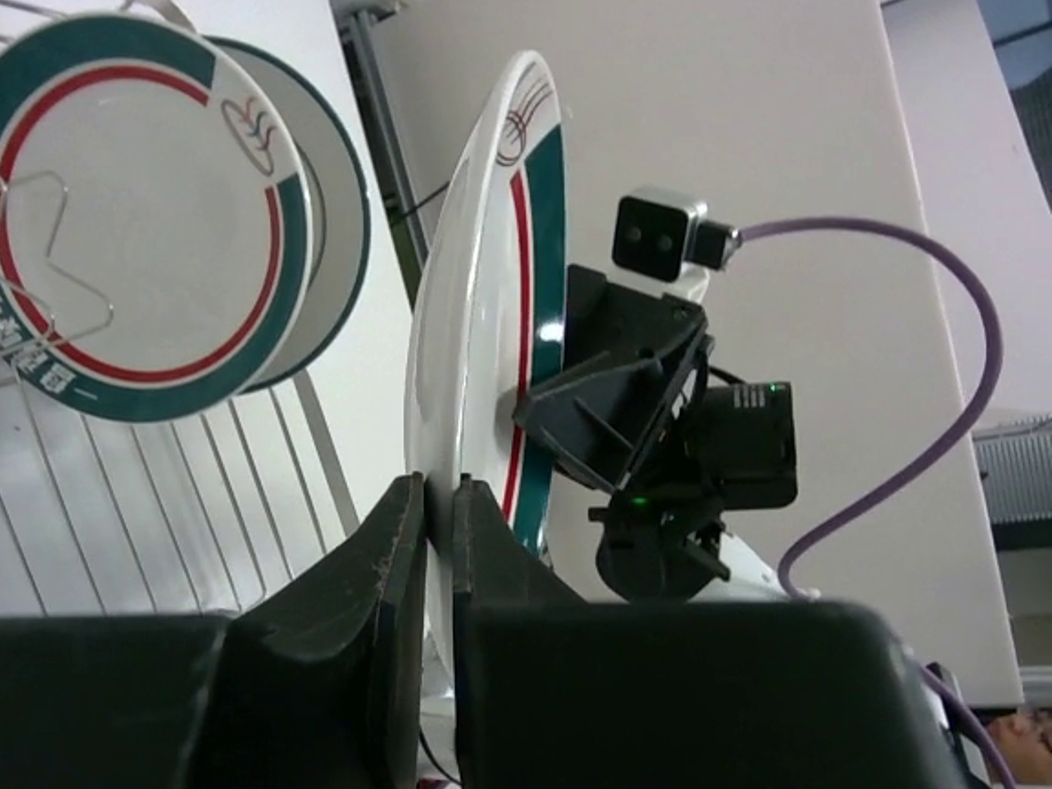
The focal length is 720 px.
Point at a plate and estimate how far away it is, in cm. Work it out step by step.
Location: (115, 121)
Opposite edges: (126, 17), (126, 420)
Size in the image = 420 - 17 = 403 px
Actual size ≈ 19.5 cm
Distance from the camera = focal length * actual size / size in the image = 720 * 19.5 / 403 = 34.8 cm
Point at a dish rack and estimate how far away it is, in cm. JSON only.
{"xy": [31, 508], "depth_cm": 39.6}
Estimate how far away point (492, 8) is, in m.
0.949
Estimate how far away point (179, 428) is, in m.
0.500
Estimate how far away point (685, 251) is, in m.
0.372
